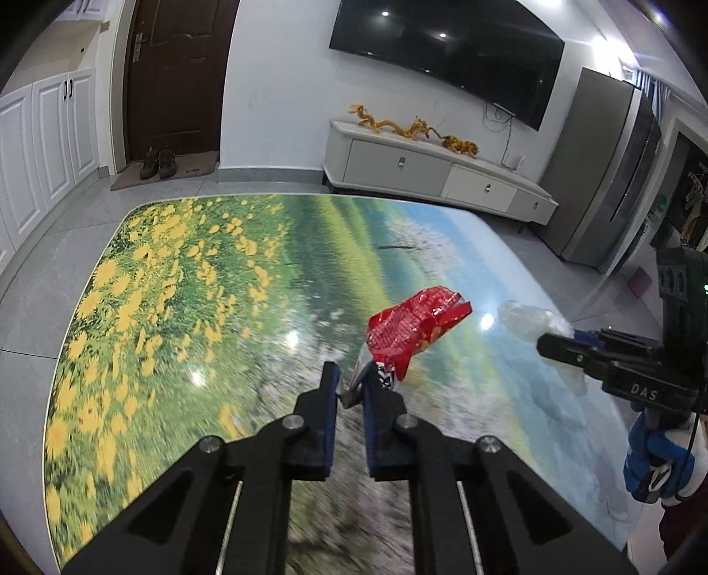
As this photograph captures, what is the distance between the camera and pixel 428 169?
1284mm

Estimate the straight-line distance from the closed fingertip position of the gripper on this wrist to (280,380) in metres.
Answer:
0.068

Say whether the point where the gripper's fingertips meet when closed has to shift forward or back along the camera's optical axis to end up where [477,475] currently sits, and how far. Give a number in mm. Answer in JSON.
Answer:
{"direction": "back", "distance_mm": 76}

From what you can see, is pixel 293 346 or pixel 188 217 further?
pixel 188 217

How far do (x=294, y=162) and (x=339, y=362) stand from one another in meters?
1.490

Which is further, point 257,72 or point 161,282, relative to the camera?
point 257,72

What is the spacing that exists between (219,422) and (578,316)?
1.778 metres

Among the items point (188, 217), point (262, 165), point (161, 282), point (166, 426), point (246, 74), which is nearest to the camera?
point (166, 426)

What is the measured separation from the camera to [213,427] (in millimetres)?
140

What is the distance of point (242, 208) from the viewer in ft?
1.026

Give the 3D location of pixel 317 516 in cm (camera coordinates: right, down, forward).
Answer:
(-1.9, 12.4, 11.6)

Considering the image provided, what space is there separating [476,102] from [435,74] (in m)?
0.385

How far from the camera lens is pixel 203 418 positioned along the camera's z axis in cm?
14.2

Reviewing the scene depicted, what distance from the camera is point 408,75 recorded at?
3.607 feet

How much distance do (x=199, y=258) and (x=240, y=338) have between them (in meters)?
0.108

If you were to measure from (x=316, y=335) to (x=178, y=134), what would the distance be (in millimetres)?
2184

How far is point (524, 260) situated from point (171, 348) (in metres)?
1.821

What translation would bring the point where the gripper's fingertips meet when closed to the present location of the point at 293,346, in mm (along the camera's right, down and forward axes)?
(-42, 1, 66)

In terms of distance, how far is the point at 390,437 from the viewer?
0.229 feet

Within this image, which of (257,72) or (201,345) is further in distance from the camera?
(257,72)

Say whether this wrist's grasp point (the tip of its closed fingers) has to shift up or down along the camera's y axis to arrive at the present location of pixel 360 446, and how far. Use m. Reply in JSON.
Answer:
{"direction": "down", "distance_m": 0.059}

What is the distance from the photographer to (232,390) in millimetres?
161

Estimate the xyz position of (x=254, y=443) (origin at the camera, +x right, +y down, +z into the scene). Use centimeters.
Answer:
(-2.6, 3.9, 6.2)

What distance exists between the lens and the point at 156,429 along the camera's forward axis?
0.412 feet

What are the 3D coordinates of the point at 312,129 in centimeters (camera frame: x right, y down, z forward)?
(-20.8, -91.8, 126.8)

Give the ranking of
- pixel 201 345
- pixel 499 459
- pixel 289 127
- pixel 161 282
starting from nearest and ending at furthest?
pixel 499 459
pixel 201 345
pixel 161 282
pixel 289 127

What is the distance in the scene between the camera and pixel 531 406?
193mm
